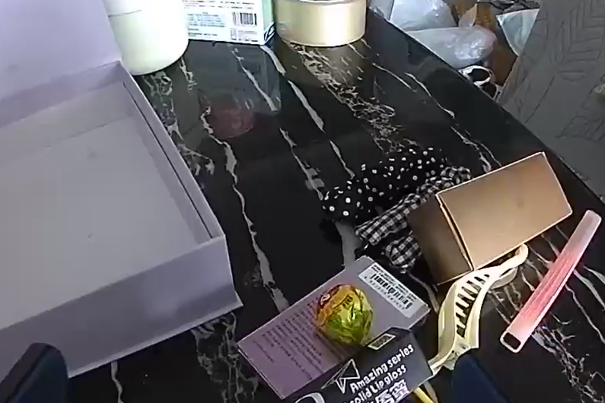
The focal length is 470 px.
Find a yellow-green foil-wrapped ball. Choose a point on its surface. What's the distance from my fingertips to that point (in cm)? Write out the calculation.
Where the fingertips would meet: at (254, 334), depth ~ 13.1 cm
Yellow-green foil-wrapped ball: at (343, 314), depth ~ 20.4 cm
Ahead = object depth - fingertip depth = 20.4 - 13.1 = 7.3 cm
Right of the fingertips ~ 4.0 cm
Down from the fingertips ~ 1.1 cm
Straight-line distance = sqrt(ahead**2 + right**2 + down**2) = sqrt(7.3**2 + 4.0**2 + 1.1**2) = 8.4 cm
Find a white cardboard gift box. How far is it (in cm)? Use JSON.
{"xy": [43, 211], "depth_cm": 31.9}
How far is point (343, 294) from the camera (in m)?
0.208
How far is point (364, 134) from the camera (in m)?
0.359
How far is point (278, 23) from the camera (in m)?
0.484
